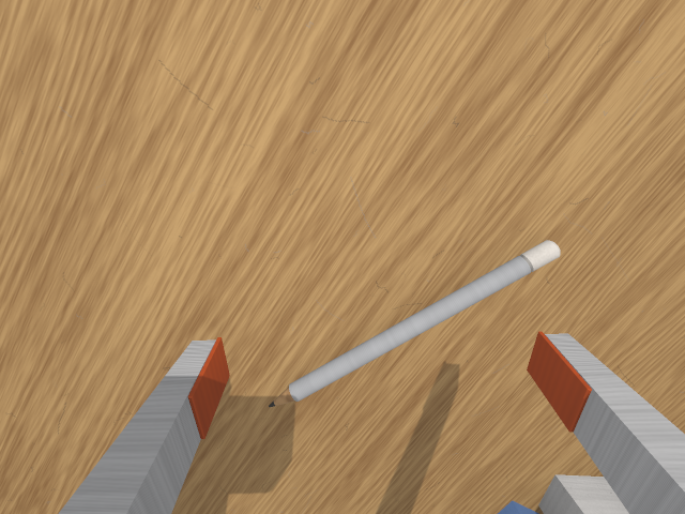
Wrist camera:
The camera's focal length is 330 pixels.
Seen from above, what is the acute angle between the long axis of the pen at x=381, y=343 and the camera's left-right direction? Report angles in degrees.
30°
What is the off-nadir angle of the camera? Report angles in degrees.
21°
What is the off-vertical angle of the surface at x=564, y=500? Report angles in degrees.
0°
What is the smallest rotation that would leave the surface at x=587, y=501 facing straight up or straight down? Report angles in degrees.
90°
